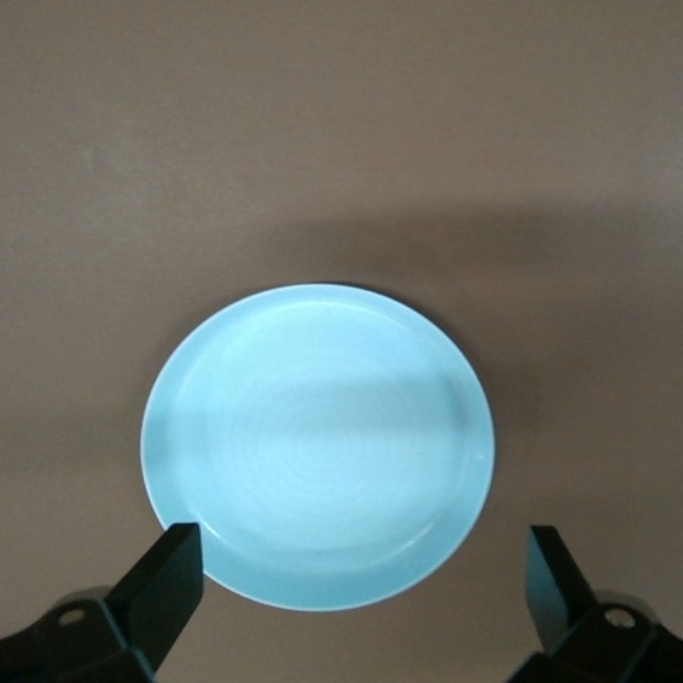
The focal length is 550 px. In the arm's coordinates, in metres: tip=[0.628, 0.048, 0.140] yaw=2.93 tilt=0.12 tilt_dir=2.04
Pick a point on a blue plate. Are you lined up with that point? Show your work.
Blue plate: pixel (316, 427)
Where the gripper would land: (360, 413)
Gap right in the image ≈ -0.024 m
Gap up in the image ≈ -0.007 m
Image right, in the arm's axes = (cos(yaw), sin(yaw)) = (cos(2.93), sin(2.93)) = (-0.978, 0.210)
Image up, in the arm's axes = (-sin(yaw), cos(yaw)) = (-0.210, -0.978)
Move = gap right × image right + gap up × image up = -0.024 × (-0.978, 0.210) + (-0.007) × (-0.210, -0.978) = (0.025, 0.002) m
Target = tip + move = (0.628, 0.048) + (0.025, 0.002) = (0.653, 0.050) m
Distance to move = √(0.025² + 0.002²) = 0.025 m
Lined up (within 0.02 m)? 0.025 ≥ 0.02, so no
